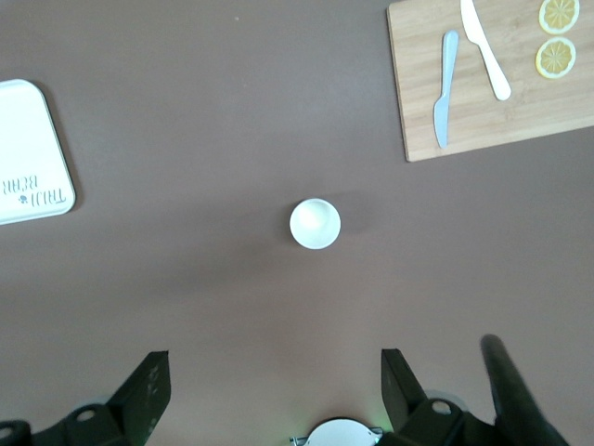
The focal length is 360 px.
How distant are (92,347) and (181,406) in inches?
8.27

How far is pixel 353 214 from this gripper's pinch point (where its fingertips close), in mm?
475

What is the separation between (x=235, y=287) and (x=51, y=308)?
1.159ft

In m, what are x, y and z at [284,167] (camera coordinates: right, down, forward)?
(-0.025, -0.095, 0.603)

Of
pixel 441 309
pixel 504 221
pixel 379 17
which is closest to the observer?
pixel 379 17

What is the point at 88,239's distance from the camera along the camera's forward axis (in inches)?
25.08

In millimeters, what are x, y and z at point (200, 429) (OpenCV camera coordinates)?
(-201, 420, 729)

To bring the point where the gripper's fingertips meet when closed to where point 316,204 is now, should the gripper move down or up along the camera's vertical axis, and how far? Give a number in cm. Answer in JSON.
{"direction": "up", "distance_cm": 9.3}

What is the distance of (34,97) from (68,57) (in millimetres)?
86

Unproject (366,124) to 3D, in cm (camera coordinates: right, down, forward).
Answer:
(10.9, -16.3, 58.5)

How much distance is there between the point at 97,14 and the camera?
0.551m

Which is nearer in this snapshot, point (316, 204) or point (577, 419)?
point (316, 204)

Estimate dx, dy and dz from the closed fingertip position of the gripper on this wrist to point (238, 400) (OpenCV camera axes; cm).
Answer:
(-11.1, 29.2, 54.8)

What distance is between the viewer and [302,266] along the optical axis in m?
0.644

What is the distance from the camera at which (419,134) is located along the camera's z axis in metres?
0.582

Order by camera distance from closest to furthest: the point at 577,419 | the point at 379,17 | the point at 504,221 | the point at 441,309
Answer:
1. the point at 379,17
2. the point at 504,221
3. the point at 441,309
4. the point at 577,419

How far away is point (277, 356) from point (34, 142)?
0.566 meters

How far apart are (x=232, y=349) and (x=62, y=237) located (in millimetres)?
370

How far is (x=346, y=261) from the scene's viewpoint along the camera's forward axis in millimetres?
641

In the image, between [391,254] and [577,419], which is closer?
[391,254]

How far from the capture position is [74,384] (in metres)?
0.708

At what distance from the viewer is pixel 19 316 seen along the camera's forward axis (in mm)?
675

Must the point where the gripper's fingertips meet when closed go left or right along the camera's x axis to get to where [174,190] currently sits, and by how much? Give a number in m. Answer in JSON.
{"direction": "left", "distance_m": 0.204}

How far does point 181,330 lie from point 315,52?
0.543 metres

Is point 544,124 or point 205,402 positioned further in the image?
point 205,402

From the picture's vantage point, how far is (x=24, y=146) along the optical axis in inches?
23.47

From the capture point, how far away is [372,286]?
0.651m
